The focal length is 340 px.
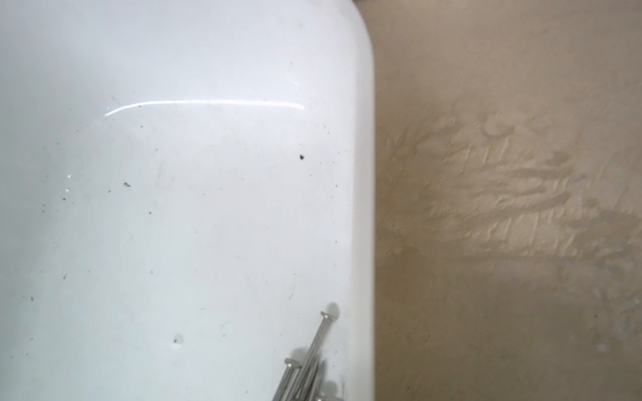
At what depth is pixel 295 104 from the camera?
0.166m

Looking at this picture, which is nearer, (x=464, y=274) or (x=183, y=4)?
(x=464, y=274)

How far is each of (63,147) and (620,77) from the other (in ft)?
0.799

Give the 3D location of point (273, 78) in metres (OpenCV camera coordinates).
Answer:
(-0.020, -0.051, 0.164)

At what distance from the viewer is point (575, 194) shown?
115 mm

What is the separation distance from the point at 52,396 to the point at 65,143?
10.7 centimetres

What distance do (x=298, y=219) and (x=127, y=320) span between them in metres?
0.084

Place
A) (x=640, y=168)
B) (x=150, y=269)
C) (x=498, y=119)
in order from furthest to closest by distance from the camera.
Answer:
(x=150, y=269) > (x=498, y=119) > (x=640, y=168)

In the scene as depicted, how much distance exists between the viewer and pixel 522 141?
0.130 metres

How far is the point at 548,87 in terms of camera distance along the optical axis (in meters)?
0.133

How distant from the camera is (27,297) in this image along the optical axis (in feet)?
0.544

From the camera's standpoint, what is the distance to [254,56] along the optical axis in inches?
6.27

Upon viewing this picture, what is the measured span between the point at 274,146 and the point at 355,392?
0.113 meters

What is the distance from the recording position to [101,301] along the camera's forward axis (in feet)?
0.520

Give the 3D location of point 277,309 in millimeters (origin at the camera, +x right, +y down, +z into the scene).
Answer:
(-17, 42, 141)

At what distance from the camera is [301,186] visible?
0.510 feet

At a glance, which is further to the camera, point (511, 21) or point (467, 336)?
point (511, 21)

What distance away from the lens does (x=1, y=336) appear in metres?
0.160

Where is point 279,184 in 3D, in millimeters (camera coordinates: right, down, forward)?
(-17, -6, 158)

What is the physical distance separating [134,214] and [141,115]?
0.047 m

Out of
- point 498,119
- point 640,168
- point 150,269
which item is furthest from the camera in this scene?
point 150,269

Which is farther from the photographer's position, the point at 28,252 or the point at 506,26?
the point at 28,252

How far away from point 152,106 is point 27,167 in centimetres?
6.0
